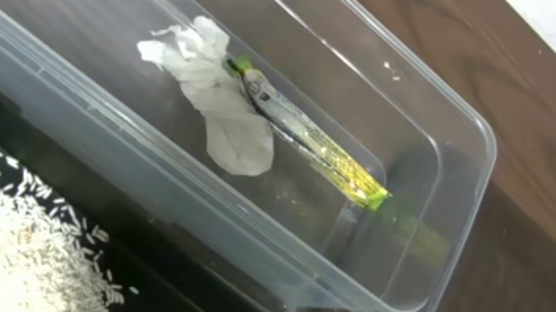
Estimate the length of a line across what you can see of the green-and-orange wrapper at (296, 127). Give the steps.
True span ≈ 12.5 cm
Edges: (231, 68), (381, 205)
Span in pixels = √((381 - 231)² + (205 - 68)²) = 203 px
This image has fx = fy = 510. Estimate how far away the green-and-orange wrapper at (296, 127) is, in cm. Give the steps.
Depth = focal length × true span / span in pixels = 510 × 12.5 / 203 = 31.4 cm
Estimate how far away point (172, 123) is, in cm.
32.3
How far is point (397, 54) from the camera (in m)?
0.28
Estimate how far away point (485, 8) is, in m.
0.47
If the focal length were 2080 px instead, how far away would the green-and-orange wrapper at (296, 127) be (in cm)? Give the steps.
Depth = focal length × true span / span in pixels = 2080 × 12.5 / 203 = 128.1 cm
